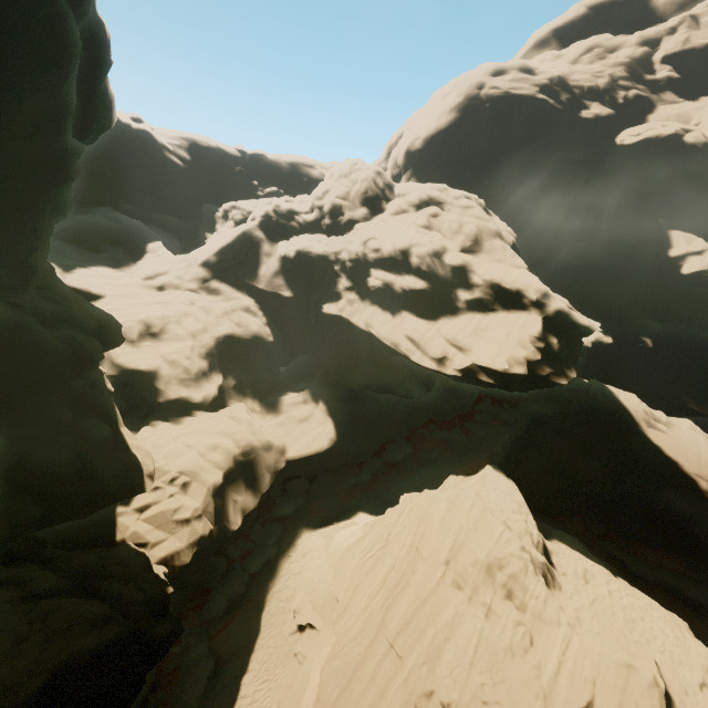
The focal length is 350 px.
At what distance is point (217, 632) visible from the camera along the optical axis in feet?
62.2

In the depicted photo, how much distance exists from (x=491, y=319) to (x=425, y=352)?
6.02 metres

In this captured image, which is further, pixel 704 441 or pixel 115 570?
pixel 704 441

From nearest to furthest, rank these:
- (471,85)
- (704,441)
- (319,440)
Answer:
(319,440) → (704,441) → (471,85)

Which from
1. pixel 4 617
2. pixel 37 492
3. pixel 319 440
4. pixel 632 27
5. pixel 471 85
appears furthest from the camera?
pixel 632 27

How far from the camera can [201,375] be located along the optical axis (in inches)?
1081

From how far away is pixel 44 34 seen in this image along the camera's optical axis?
11.9 metres

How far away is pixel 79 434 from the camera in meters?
13.9

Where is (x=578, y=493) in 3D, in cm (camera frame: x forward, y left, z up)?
(2962, -1875, -1171)

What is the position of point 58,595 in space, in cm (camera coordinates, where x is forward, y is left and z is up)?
(1005, 841, -687)

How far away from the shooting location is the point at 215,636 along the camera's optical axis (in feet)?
61.6

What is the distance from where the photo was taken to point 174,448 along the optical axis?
2147 cm

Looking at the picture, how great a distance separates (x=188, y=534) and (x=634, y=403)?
36.7m

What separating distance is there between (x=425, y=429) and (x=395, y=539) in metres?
22.1

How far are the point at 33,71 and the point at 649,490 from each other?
4118cm

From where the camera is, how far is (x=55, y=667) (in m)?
8.41

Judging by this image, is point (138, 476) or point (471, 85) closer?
point (138, 476)

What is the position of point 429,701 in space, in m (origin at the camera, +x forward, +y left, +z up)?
(12.44, -2.66, -12.22)

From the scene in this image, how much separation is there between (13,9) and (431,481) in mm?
37586

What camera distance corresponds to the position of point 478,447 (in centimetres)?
4250

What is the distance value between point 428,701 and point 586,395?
28724 mm

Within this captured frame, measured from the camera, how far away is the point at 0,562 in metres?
11.1

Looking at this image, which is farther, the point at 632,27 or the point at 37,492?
the point at 632,27
